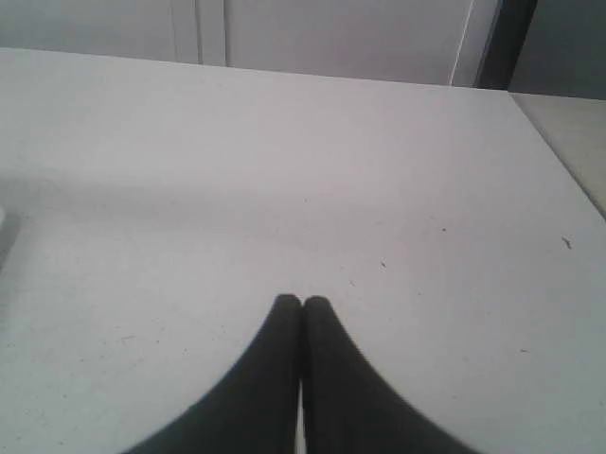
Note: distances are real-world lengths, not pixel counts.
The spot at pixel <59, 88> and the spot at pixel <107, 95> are 6.5 centimeters apart.
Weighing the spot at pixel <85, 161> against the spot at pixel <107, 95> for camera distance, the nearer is the spot at pixel <85, 161>.
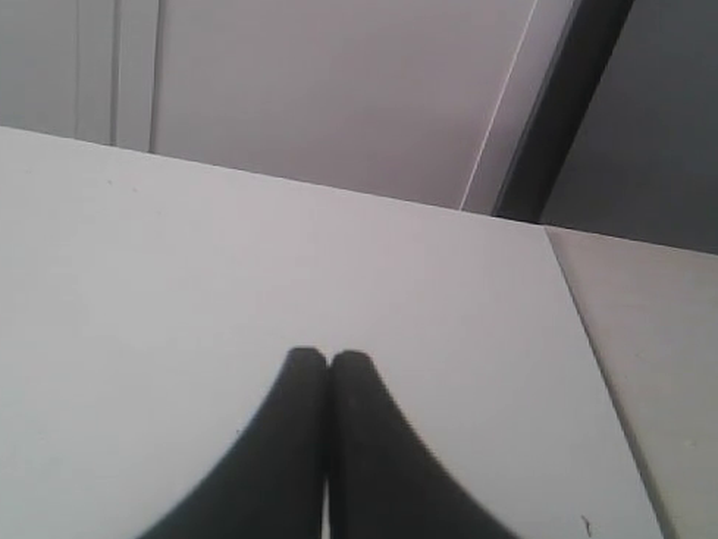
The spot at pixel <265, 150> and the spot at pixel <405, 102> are 21.9 centimeters apart.
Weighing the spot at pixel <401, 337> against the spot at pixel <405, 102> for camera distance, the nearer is the spot at pixel <401, 337>.
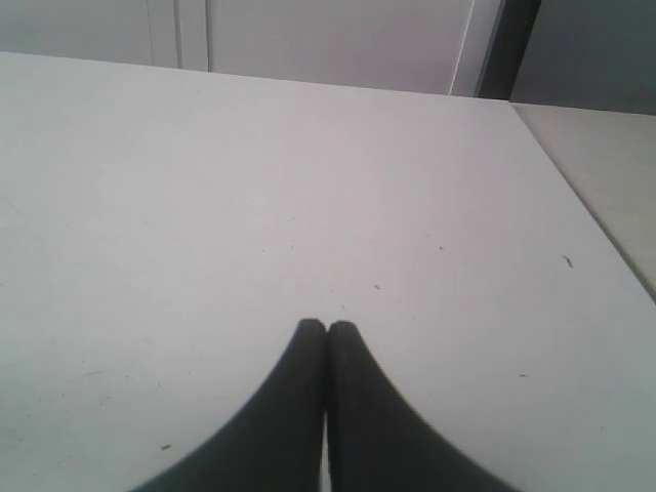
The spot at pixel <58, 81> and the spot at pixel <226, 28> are 40.7 centimeters apart.
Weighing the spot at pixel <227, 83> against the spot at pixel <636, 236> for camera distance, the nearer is the spot at pixel <636, 236>.
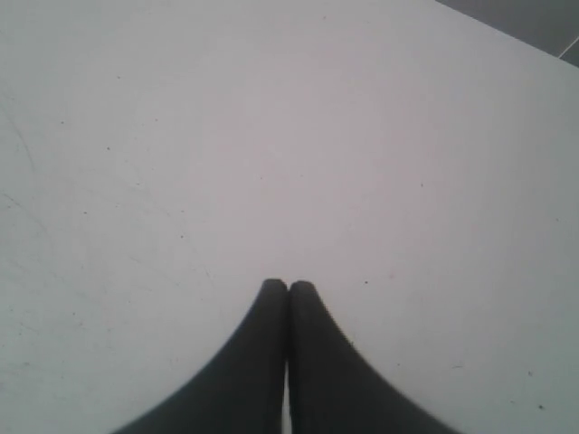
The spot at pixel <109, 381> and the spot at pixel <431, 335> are 18.9 centimeters apart.
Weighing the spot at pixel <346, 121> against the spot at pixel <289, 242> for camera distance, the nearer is the spot at pixel <289, 242>.
